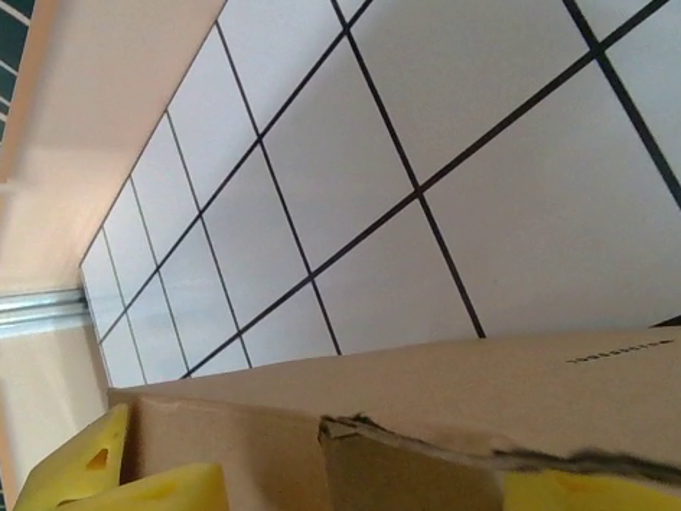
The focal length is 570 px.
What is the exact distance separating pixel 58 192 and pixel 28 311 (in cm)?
25.2

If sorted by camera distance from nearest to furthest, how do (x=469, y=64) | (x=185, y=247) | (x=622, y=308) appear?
(x=622, y=308), (x=469, y=64), (x=185, y=247)

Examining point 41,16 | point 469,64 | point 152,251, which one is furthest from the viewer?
point 152,251

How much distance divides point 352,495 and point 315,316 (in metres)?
0.265

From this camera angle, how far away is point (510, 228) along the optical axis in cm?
24.3

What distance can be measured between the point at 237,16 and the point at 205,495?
14.30 inches

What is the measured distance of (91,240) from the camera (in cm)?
64.1

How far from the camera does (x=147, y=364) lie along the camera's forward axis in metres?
0.555

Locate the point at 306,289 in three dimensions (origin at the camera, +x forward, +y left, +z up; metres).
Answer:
(0.354, 0.021, -0.021)

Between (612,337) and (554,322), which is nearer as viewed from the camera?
(612,337)

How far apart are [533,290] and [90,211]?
0.487 metres

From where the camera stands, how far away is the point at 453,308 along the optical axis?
0.268 meters

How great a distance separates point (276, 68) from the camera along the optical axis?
0.357 metres

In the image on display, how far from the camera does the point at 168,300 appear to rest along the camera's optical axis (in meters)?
0.507

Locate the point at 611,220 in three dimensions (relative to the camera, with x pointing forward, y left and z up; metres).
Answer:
(0.210, -0.100, 0.013)

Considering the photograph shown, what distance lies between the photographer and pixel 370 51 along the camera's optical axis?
0.973 ft

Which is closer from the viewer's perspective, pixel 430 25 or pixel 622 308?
pixel 622 308

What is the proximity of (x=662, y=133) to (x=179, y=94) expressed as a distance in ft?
1.187

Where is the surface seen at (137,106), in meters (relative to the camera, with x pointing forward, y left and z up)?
(0.461, 0.161, 0.119)

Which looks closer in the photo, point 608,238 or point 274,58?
point 608,238

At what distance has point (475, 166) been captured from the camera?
0.253 meters

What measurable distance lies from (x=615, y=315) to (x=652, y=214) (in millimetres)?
40

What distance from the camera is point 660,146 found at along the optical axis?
0.641ft
